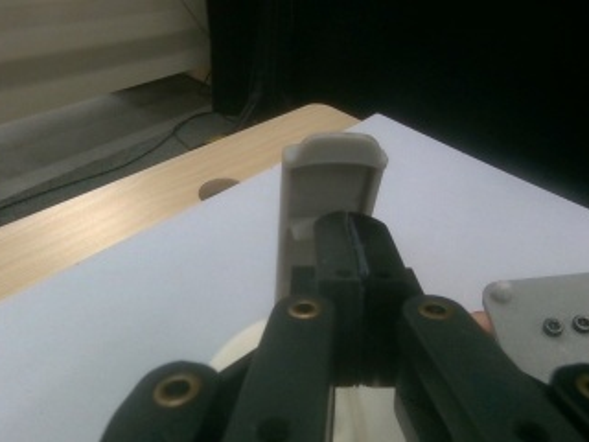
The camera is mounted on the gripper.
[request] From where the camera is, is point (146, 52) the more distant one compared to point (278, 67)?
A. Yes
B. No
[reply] A
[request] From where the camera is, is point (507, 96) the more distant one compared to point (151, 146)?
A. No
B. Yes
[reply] A
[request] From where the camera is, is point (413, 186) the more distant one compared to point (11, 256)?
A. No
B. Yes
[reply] B
